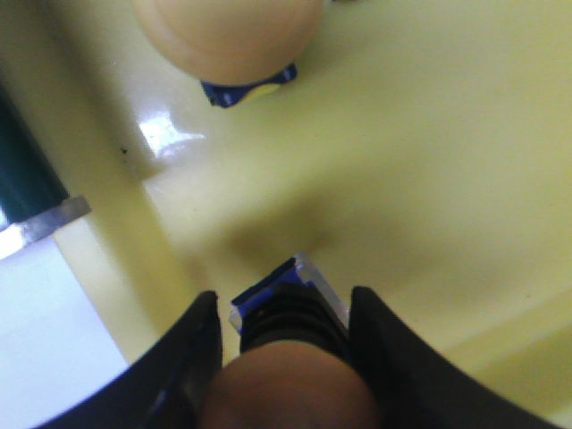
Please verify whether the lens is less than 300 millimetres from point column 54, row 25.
yes

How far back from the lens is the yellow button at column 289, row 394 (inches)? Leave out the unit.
3.1

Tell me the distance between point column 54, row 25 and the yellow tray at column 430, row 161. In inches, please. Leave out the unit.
5.8

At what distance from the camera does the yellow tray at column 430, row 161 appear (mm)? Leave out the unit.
179

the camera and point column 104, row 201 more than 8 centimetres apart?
yes

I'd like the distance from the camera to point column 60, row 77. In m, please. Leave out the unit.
0.147

